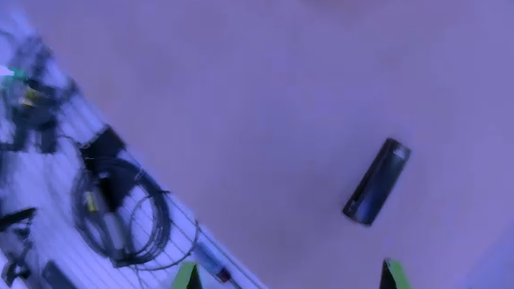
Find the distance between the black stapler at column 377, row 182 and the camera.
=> Maybe 0.392 m.
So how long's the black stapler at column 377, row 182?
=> It comes to about 0.114 m.
